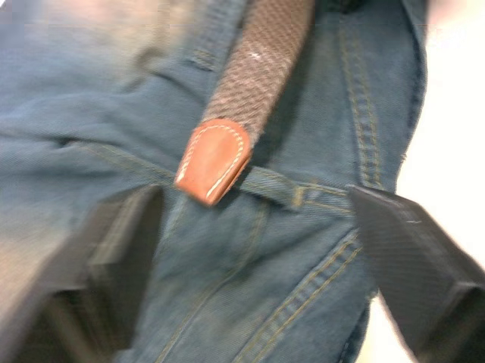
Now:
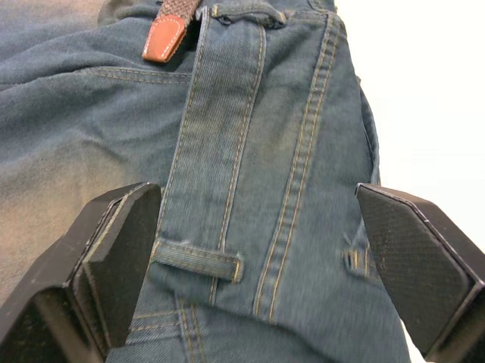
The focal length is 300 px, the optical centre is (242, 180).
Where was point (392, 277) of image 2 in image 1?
on the gripper
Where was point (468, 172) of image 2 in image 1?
out of view
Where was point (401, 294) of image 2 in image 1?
on the gripper
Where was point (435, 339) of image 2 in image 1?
on the gripper
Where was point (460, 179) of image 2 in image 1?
out of view
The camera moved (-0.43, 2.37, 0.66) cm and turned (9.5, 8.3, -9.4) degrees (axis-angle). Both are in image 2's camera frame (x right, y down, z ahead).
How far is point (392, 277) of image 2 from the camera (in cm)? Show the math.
Same point in image 1: it moves with the camera, so can't triangulate
Estimated depth ≈ 8.1 cm
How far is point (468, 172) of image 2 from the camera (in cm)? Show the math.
Same point in image 1: out of view, so can't triangulate
Estimated depth ≈ 18.8 cm
